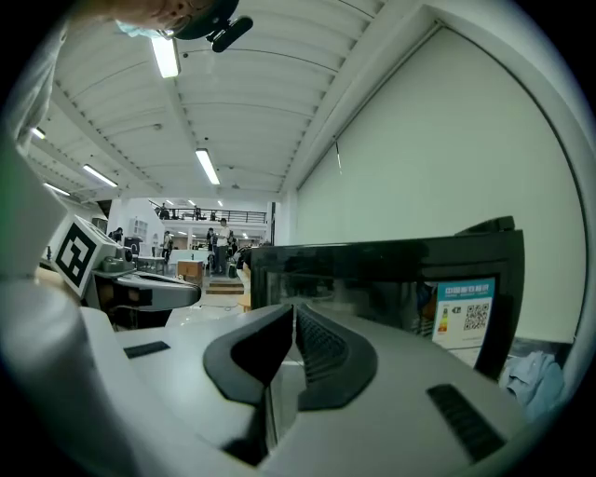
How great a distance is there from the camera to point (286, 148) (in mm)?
2338

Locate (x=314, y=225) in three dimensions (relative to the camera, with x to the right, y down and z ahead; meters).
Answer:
(0.263, -0.165, 2.331)

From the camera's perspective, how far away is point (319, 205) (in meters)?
2.14

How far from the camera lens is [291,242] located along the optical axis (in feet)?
10.48

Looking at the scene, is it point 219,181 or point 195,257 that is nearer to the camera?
point 219,181

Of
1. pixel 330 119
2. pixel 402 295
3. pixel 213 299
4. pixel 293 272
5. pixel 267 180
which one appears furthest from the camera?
pixel 267 180

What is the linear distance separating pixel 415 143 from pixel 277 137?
203.8 cm

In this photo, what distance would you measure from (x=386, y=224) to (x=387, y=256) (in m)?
1.06

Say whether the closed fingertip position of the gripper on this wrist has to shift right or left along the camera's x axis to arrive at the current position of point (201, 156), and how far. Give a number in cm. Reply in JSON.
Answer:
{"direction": "left", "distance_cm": 157.0}

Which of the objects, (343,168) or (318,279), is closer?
(318,279)

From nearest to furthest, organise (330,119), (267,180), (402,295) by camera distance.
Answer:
(402,295) → (330,119) → (267,180)

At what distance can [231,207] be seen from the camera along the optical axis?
4130 mm

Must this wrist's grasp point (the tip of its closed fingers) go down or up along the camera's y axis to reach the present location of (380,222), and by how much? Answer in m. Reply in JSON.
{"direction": "up", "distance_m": 0.164}

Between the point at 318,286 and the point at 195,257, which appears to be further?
the point at 195,257

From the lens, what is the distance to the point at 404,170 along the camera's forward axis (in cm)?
81.0

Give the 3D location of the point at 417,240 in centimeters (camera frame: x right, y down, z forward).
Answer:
(11.6, 0.5, 11.3)

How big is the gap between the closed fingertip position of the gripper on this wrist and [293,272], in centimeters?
7.2

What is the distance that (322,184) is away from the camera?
81.55 inches

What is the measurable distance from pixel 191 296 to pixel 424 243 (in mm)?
254

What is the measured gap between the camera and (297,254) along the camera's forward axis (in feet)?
0.58

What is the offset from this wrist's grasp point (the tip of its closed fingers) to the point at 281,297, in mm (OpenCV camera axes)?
(-17, 34, 81)

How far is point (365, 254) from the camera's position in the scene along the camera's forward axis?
14.5cm

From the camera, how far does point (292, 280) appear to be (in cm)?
17.8

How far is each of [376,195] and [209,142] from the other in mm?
2703

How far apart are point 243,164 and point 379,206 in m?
2.78

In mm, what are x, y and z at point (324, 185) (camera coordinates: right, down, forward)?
(385, -739, 2000)

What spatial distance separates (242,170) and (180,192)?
2.15 metres
